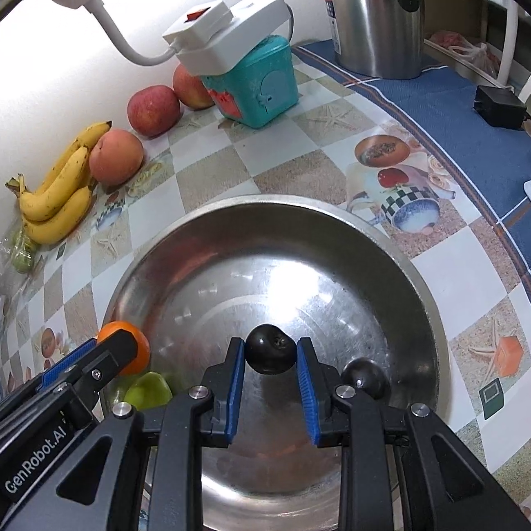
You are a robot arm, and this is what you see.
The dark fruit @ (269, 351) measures 0.026 m across.
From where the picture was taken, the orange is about 0.133 m away.
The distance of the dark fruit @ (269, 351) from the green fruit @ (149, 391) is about 0.095 m.
